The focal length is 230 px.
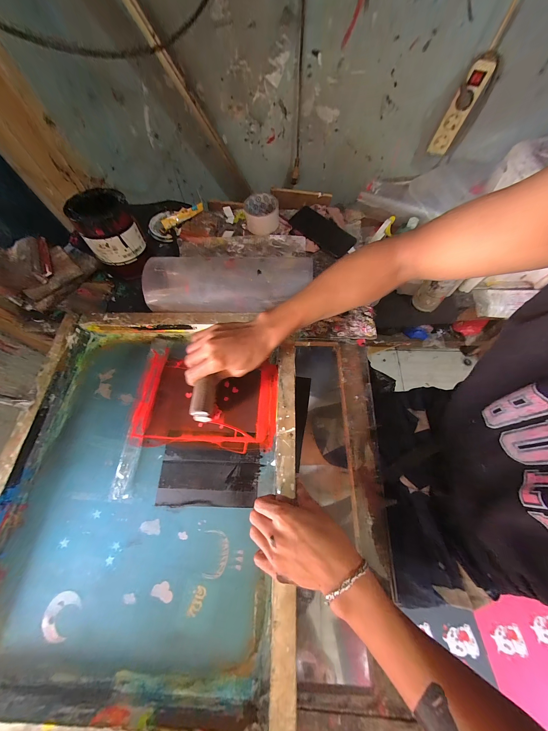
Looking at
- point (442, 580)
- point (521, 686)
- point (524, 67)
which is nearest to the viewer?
point (442, 580)

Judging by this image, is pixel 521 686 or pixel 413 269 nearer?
pixel 413 269

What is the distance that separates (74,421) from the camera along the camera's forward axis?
422 mm

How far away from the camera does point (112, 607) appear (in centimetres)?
31.1

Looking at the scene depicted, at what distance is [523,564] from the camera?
288mm

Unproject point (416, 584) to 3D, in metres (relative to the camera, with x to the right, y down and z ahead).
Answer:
(0.215, 0.331, 0.352)

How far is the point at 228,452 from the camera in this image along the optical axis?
382 mm

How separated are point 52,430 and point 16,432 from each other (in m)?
0.043

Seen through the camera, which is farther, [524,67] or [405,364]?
[405,364]

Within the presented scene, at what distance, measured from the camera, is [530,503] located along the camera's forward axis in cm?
20.9

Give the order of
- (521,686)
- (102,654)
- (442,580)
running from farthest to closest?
(521,686) → (442,580) → (102,654)

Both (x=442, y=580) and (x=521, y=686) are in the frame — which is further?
(x=521, y=686)

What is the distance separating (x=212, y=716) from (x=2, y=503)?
38.5 centimetres

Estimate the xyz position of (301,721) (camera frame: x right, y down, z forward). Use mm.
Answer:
(32, 407, 266)

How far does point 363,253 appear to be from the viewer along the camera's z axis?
315 mm

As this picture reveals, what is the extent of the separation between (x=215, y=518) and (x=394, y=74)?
0.983 metres

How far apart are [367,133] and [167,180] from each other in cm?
67.7

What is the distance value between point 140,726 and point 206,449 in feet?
0.924

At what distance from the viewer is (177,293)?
0.431 metres

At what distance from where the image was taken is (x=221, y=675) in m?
0.282

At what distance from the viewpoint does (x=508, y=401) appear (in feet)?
0.766

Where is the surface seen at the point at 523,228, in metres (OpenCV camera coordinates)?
(0.213, -0.117, 0.199)

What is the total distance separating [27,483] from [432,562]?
25.17 inches
